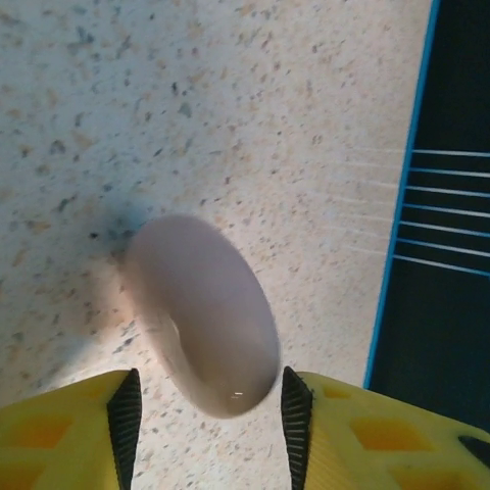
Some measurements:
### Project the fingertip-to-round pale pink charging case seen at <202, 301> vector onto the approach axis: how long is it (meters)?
0.010m

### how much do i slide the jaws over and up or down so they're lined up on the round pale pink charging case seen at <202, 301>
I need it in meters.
Left 0.002m; up 0.019m

